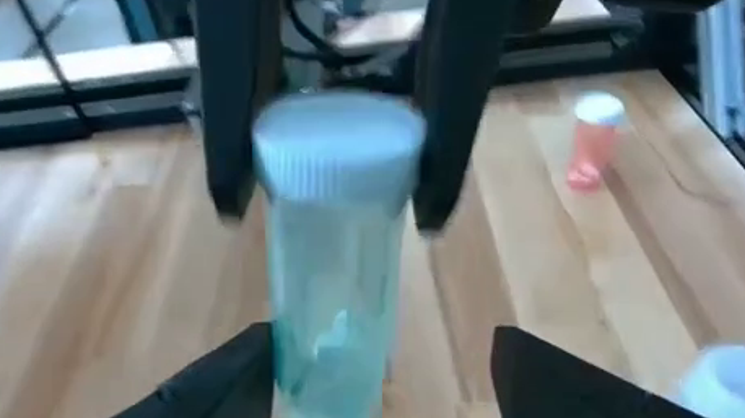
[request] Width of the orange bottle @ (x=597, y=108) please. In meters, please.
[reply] 0.027 m
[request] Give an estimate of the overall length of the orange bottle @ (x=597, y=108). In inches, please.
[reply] 2.7 in
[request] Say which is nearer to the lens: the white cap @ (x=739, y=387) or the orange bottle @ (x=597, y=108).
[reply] The white cap
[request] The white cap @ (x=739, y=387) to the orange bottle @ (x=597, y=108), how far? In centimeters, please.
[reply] 20.5 cm
